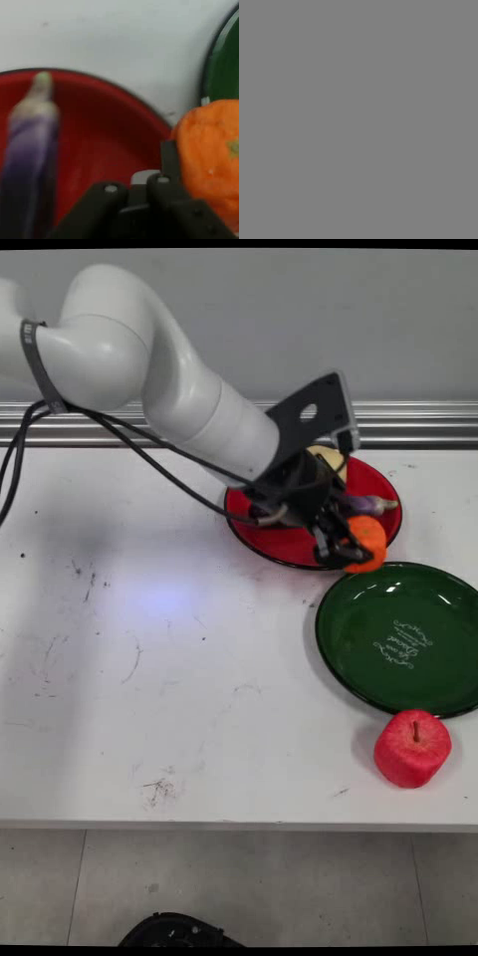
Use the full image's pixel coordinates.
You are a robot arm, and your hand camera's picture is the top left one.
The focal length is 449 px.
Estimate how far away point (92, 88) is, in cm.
28.3
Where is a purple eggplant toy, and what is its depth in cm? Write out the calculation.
Location: (27, 158)
Edges: (3, 164), (57, 175)
Size in the image = sqrt((57 - 3)**2 + (175 - 164)**2) = 55 px
True size ~ 3.3 cm
Depth = focal length * true size / size in the image = 449 * 3.3 / 55 = 26.9 cm
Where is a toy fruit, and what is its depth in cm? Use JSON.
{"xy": [234, 161], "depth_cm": 16.0}
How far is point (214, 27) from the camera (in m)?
0.327
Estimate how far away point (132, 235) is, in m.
0.134
